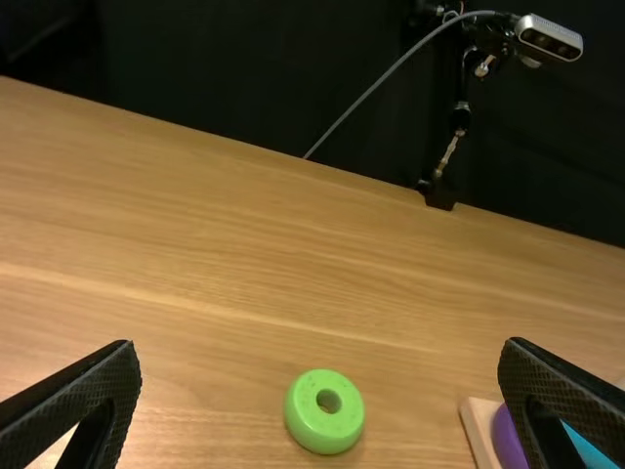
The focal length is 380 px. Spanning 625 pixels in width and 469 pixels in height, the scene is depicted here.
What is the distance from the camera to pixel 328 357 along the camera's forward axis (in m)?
0.30

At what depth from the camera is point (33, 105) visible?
490 millimetres

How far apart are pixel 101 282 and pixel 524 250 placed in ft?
1.85

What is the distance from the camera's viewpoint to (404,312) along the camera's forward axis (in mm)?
371

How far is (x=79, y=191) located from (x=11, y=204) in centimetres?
5.7

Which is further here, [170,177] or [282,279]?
[170,177]

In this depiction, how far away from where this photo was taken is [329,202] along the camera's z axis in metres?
0.52

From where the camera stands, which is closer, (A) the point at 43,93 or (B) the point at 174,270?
(B) the point at 174,270

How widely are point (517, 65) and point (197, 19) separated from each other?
537 millimetres

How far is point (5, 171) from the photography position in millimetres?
363

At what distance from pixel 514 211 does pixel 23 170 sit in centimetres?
82.2

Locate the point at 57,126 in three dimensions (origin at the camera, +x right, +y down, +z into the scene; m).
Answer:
(-0.317, -0.130, 0.463)

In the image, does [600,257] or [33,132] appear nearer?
[33,132]

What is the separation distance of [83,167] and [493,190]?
2.345ft

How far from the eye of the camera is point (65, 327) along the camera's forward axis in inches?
9.83

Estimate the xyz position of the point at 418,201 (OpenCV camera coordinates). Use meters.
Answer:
(0.165, -0.050, 0.613)

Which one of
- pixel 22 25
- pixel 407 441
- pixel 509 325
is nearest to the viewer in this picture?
pixel 407 441

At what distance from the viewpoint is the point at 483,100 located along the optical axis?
2.267 feet

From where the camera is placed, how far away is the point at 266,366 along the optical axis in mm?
272

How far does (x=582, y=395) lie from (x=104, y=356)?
0.282 feet

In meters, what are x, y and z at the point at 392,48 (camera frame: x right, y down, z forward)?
(0.119, -0.288, 0.593)

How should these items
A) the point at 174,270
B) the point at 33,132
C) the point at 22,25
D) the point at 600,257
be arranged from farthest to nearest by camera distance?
the point at 600,257 > the point at 22,25 > the point at 33,132 > the point at 174,270

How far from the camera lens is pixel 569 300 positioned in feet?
1.61
